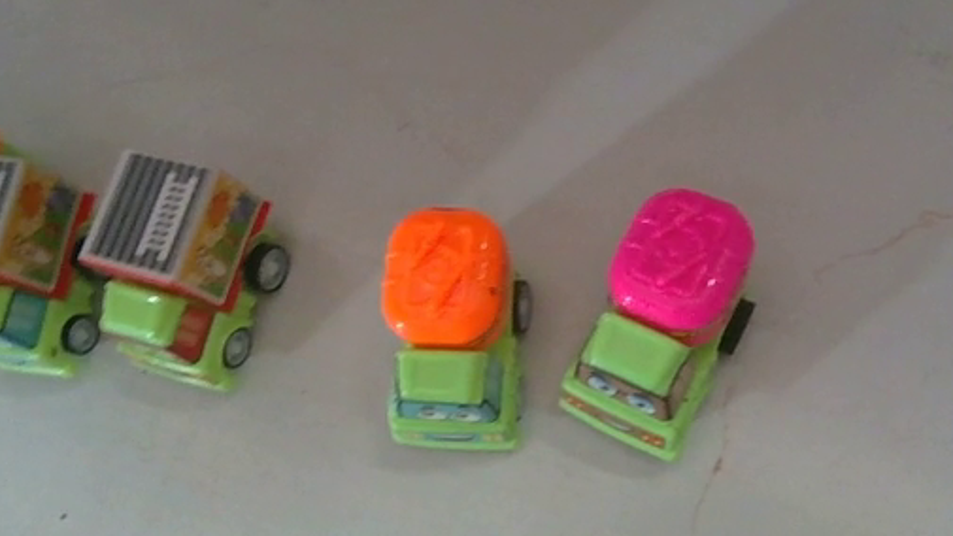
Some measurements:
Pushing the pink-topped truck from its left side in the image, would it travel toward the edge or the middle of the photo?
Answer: the edge
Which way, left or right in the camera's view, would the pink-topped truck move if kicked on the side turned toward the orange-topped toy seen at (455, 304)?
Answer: right
